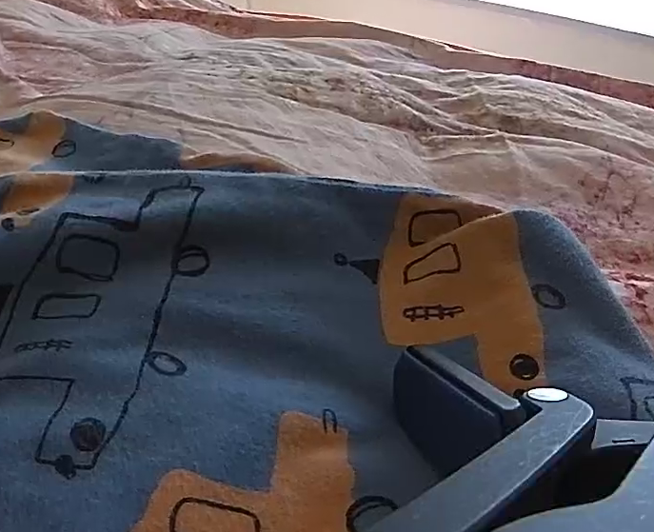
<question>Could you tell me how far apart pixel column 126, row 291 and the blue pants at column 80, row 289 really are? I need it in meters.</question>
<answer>Best guess: 0.010 meters.</answer>
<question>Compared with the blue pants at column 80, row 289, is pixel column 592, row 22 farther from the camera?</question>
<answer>yep</answer>
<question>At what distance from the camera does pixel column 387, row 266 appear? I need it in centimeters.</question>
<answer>17.9 centimeters or so.</answer>
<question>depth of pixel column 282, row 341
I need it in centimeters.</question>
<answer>It's 15.5 centimeters away.</answer>
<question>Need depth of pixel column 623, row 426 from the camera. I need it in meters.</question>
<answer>Roughly 0.094 meters from the viewpoint.</answer>
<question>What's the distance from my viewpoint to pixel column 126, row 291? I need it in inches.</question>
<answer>Estimated at 6.2 inches.</answer>
